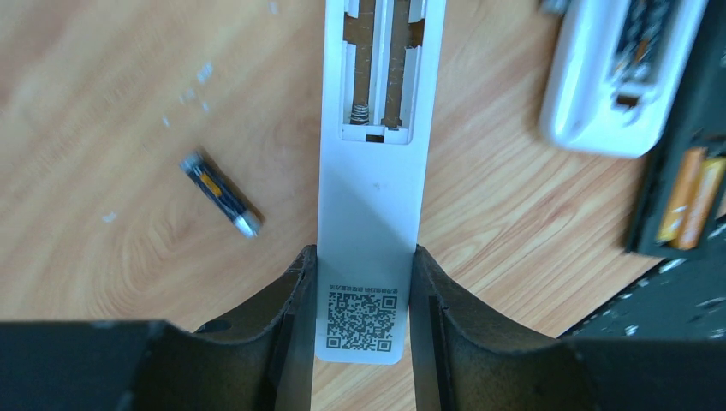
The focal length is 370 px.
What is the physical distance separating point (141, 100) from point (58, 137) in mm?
40

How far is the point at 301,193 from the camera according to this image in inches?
6.59

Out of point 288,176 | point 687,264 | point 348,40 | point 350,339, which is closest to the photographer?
point 348,40

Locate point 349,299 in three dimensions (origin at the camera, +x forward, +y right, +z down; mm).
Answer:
(134, -7, 33)

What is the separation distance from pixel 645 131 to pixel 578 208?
4.4cm

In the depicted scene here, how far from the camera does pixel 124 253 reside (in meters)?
0.17

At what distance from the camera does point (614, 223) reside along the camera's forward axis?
0.588 feet

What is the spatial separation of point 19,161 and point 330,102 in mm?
146

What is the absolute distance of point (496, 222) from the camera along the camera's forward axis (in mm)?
176

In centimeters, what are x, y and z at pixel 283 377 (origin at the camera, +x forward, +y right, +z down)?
(7.1, -1.7, 3.2)

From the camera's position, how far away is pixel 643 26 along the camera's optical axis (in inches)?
5.35

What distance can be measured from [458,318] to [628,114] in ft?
0.40

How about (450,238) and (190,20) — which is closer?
(190,20)

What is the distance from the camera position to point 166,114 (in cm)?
15.5

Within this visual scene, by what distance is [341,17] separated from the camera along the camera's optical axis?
105 millimetres

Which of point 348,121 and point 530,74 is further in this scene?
point 530,74

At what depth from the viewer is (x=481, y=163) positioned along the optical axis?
16.8 cm

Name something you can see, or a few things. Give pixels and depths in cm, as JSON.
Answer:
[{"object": "black remote", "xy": [676, 154], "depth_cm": 15.9}, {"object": "slim white remote", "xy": [377, 171], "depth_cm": 12.1}]
